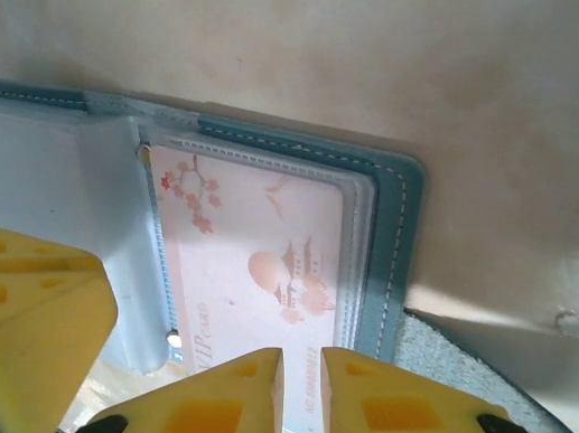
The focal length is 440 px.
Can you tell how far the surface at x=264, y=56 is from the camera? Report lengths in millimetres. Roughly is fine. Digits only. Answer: 98
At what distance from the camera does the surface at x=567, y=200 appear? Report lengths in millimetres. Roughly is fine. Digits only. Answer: 80
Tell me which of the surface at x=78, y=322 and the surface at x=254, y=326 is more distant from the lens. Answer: surface at x=254, y=326
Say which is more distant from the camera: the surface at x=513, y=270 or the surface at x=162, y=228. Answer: surface at x=162, y=228
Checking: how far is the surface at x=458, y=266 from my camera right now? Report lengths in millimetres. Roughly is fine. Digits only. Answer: 97
